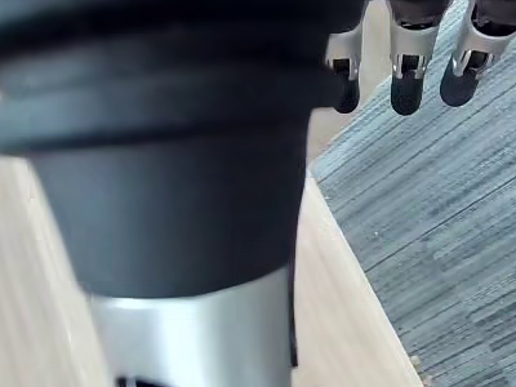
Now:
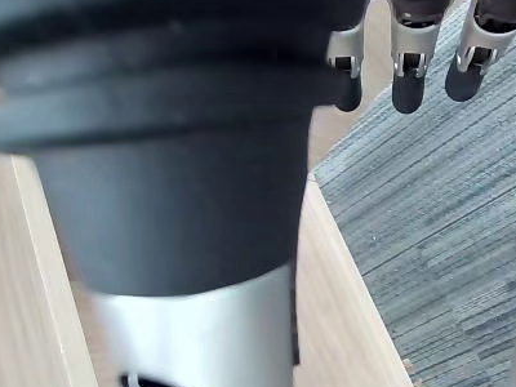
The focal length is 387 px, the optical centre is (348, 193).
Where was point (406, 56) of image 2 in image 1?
on the gripper
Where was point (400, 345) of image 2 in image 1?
[408, 341]
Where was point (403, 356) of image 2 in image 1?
[410, 353]
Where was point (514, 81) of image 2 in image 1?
[515, 70]
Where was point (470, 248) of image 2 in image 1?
[477, 237]
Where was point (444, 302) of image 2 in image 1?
[452, 294]
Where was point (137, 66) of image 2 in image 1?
on the gripper
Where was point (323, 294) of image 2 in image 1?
[326, 291]
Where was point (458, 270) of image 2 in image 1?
[465, 260]
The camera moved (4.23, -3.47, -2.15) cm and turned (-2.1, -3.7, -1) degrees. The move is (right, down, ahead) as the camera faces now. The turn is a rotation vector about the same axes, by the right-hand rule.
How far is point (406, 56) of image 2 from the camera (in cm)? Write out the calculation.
Same point in image 1: it moves with the camera, so can't triangulate
Estimated depth ≈ 15.6 cm
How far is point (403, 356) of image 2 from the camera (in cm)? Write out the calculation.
Same point in image 1: (410, 353)
Lens distortion: small
Without the rotation = (410, 353) rotated by (2.1, 3.7, 1) degrees = (432, 340)
Shift in x = 432 - 403 = 29 px
Pixels from centre = 432 - 348 = 84 px
Depth = (focal length × move right - pixels from centre × move ahead) / shift = (387 × 4.23 - 84 × (-2.15)) / 29 = (1637.01 - (-180.6)) / 29 = 1817.61 / 29 = 62.7 cm
